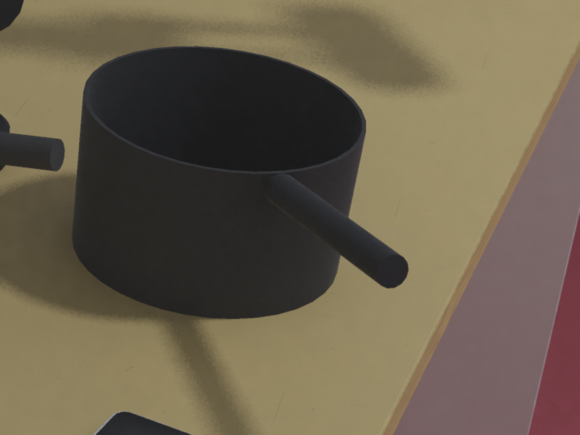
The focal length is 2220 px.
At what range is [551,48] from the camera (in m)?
2.034

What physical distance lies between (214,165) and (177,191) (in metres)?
0.205

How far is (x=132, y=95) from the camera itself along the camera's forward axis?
1632 millimetres

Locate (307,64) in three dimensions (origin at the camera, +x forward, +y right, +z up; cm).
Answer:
(192.7, 1.5, 13.3)

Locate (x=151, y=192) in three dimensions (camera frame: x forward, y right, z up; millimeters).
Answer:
(1492, -93, 17)

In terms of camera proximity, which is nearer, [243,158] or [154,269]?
[154,269]

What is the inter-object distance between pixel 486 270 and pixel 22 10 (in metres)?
0.780

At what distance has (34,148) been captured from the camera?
4.765 feet

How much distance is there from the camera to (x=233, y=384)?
1.458 meters

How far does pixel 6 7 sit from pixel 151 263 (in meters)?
0.228

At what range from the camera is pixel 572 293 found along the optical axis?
3432 millimetres

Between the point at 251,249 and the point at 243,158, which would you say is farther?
the point at 243,158

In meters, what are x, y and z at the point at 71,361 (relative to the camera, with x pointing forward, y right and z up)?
(1.455, -0.143, -0.094)

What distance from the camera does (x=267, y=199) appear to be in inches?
58.50

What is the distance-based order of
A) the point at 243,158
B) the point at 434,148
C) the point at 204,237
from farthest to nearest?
the point at 434,148 > the point at 243,158 > the point at 204,237

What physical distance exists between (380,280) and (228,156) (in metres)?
0.366

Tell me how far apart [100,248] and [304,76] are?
0.691 feet

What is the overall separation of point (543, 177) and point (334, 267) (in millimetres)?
910

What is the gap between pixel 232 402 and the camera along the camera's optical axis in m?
1.440

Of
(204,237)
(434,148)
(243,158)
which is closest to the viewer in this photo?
(204,237)

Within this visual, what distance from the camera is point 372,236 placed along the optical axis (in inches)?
53.91

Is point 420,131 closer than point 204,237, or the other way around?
point 204,237

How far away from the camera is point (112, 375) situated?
1.447 metres
